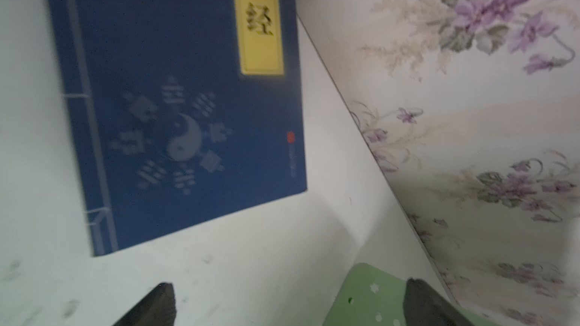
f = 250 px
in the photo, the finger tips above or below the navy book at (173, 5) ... Below.
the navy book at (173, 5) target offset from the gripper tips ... Left: 6 cm / up: 9 cm / forward: 9 cm.
